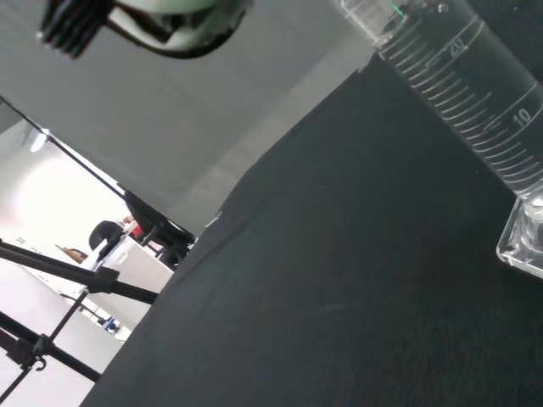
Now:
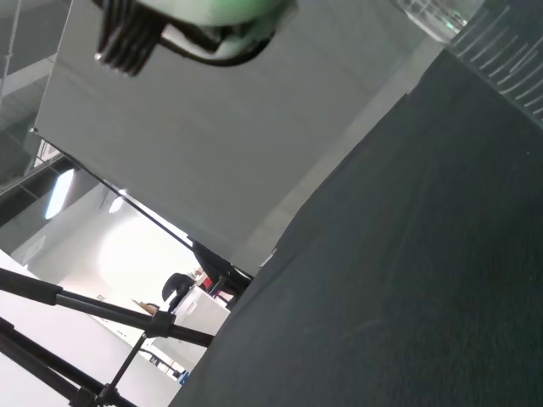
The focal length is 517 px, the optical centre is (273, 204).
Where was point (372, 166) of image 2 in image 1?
[323, 146]
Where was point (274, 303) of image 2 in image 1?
[226, 271]
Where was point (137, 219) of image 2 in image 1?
[61, 159]
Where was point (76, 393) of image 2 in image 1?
[15, 345]
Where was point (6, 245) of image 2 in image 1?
out of view
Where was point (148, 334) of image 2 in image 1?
[91, 290]
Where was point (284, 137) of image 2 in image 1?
[228, 94]
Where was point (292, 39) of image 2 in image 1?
out of view
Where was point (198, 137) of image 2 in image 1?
[137, 85]
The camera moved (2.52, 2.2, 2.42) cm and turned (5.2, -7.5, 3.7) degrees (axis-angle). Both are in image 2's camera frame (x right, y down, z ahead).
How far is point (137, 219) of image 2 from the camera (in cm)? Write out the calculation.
In image 1: (61, 159)
Lens distortion: small
With the camera's turn undone = (61, 159) rotated by (-5.2, 7.5, -3.7) degrees = (136, 218)
Disparity in x = 136 − 137 = -1 px, too small to triangulate
Estimated depth ≈ 812.8 cm
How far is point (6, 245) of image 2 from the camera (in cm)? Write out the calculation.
In image 1: out of view, so can't triangulate
Estimated depth ≈ 728.4 cm
